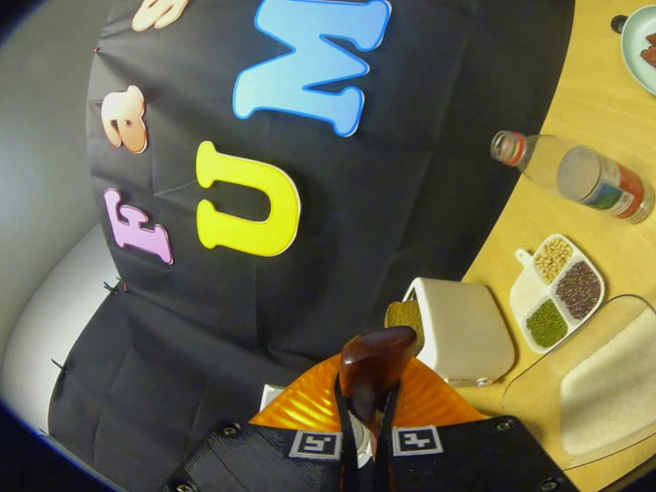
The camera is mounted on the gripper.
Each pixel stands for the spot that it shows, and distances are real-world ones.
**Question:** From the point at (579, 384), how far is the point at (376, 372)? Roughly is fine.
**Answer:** 385 mm

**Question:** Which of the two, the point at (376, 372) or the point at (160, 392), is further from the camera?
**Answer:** the point at (160, 392)

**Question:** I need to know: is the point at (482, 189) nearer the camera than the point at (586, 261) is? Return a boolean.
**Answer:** false

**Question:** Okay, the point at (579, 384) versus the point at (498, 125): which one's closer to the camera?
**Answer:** the point at (579, 384)

